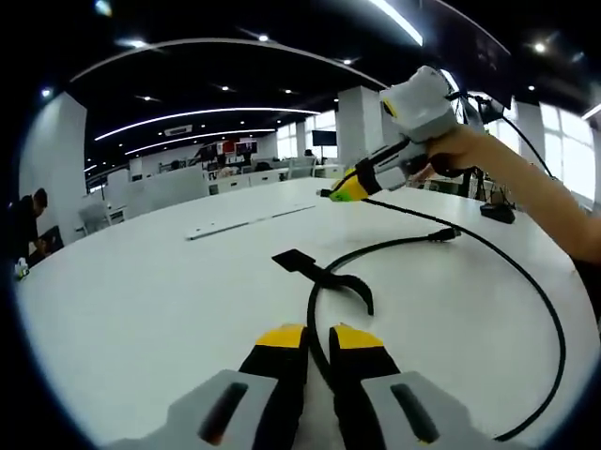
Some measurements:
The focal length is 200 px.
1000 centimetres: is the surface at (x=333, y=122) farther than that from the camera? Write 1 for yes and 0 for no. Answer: 0
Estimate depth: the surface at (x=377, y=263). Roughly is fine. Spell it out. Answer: Twenty-one centimetres
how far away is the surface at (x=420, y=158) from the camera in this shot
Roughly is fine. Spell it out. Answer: Eighteen centimetres
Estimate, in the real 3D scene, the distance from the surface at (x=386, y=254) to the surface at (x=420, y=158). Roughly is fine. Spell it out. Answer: Twelve centimetres
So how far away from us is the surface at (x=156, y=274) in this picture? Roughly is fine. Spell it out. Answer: Twenty centimetres
